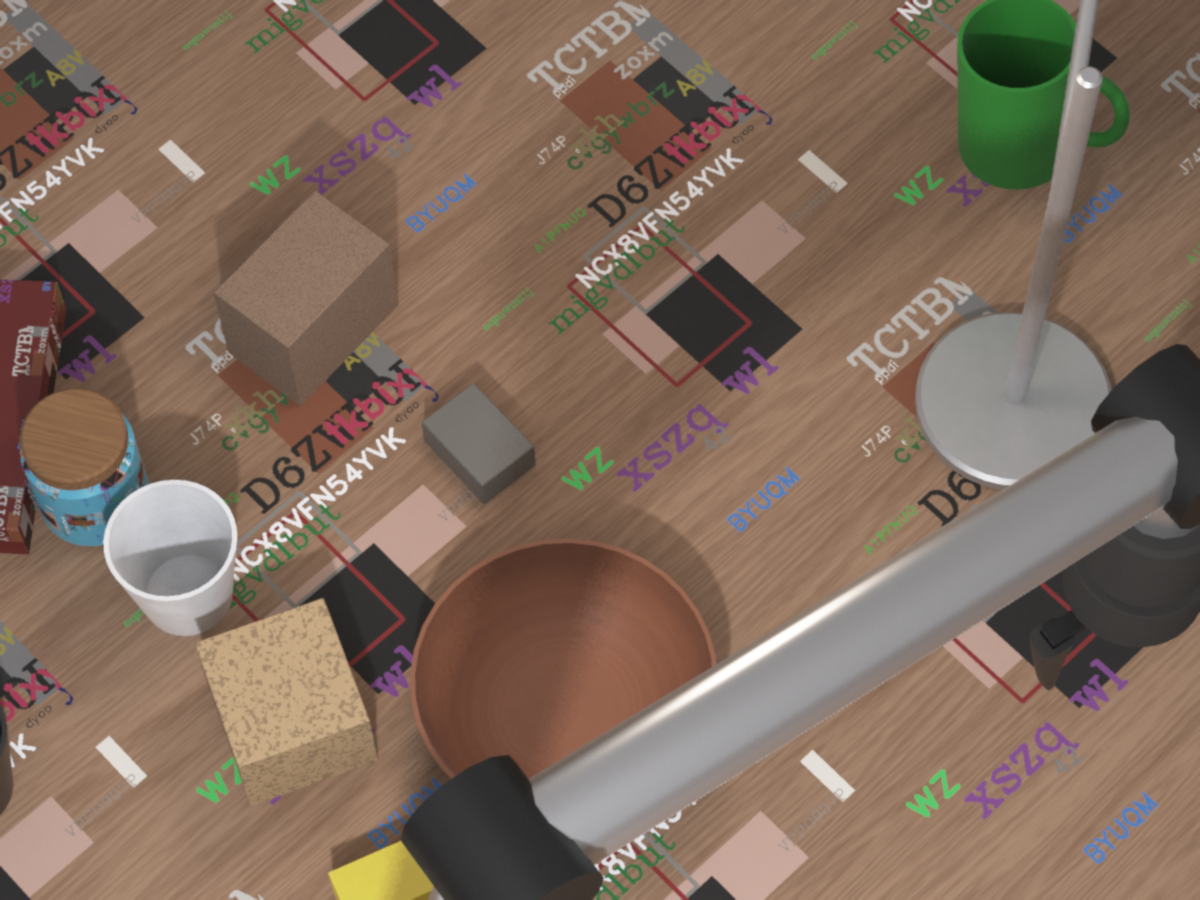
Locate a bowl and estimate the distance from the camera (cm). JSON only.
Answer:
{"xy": [550, 652], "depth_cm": 198.1}

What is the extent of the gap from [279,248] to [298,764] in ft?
1.132

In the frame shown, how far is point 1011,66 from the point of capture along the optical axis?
2.043 metres

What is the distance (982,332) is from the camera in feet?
6.795

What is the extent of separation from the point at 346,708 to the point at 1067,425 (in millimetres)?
513

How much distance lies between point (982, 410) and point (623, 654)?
29.1 cm

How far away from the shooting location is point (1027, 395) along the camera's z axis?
2049 millimetres

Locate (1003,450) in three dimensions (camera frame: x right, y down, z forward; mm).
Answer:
(263, 0, 2031)

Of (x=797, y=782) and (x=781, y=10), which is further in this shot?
(x=781, y=10)

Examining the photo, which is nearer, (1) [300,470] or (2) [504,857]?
(2) [504,857]

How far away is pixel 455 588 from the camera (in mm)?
1946

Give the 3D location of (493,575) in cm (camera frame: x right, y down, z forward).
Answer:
(-6.7, 7.9, 196.4)

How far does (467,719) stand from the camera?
6.407 feet

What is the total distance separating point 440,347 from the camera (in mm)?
2086

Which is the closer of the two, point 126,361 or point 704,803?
point 704,803

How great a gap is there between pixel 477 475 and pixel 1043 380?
38.0 cm

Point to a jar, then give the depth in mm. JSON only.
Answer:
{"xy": [79, 462], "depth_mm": 1943}

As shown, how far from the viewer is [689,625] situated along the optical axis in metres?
1.947

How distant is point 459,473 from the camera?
6.668 ft
